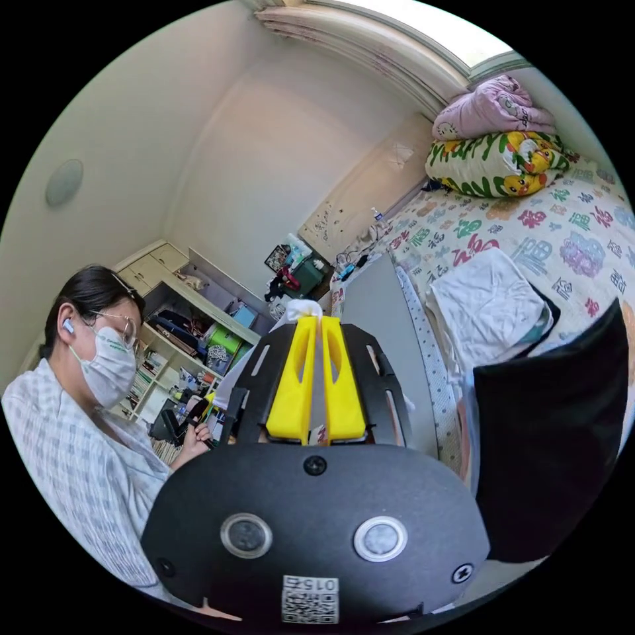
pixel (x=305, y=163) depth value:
196 cm.
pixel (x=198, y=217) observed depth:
262 cm.
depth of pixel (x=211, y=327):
318 cm.
